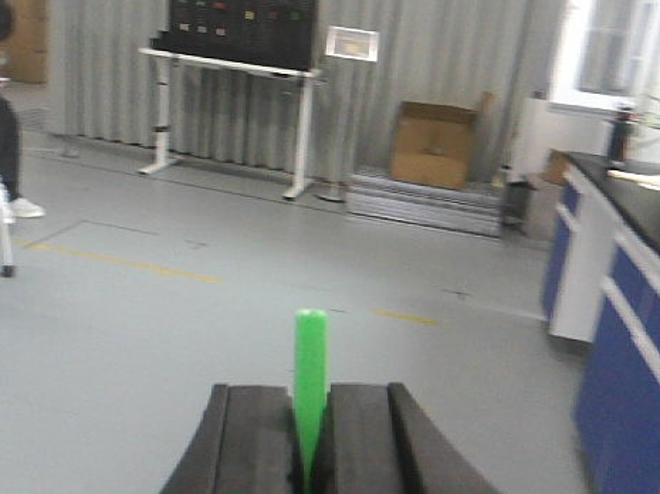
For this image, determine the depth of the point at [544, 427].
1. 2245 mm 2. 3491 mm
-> 1
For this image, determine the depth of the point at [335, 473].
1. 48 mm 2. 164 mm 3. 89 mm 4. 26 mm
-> 3
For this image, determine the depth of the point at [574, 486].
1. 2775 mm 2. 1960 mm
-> 2
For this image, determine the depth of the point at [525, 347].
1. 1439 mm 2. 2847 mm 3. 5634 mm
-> 2
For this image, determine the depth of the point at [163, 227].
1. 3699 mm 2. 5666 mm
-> 1
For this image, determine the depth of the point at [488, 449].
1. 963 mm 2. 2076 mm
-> 2
